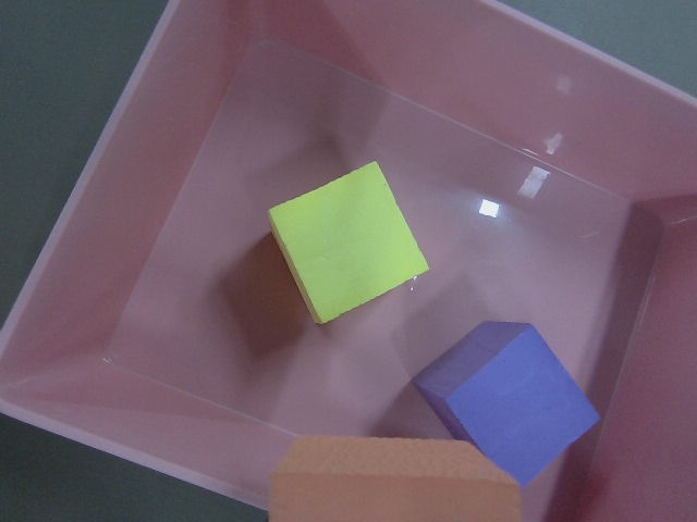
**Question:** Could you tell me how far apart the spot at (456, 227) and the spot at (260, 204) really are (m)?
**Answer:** 0.125 m

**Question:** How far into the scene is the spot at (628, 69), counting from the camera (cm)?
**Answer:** 24.1 cm

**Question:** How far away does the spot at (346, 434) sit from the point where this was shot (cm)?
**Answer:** 30.3 cm

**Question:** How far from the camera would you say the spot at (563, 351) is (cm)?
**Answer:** 32.6 cm

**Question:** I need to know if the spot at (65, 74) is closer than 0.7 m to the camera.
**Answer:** yes

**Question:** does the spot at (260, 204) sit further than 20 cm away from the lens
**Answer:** yes

